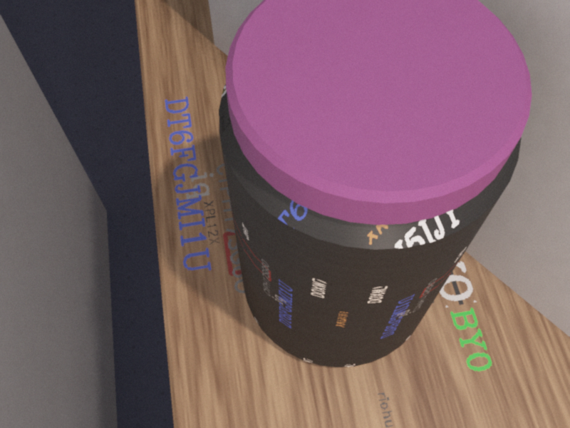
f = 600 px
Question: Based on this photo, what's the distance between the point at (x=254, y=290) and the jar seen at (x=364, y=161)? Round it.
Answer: 10 cm.

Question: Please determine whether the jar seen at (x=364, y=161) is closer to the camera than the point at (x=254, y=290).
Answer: Yes.

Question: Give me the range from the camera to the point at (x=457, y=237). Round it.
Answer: 16 cm.

